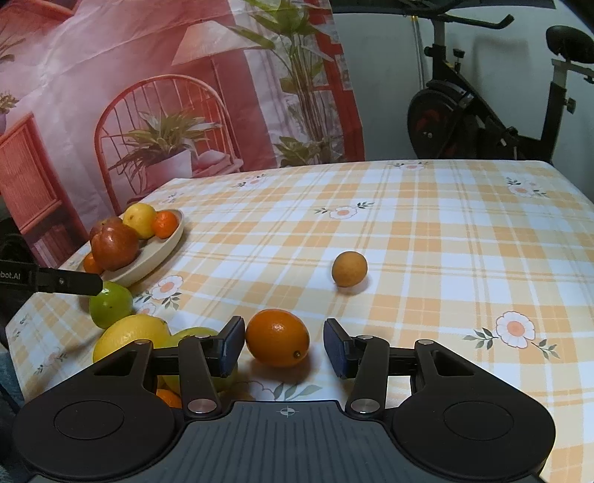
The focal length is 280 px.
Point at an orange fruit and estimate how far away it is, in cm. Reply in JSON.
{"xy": [277, 337], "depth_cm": 13.5}
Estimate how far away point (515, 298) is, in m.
0.146
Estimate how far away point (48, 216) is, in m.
0.590
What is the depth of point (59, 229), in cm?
62.4
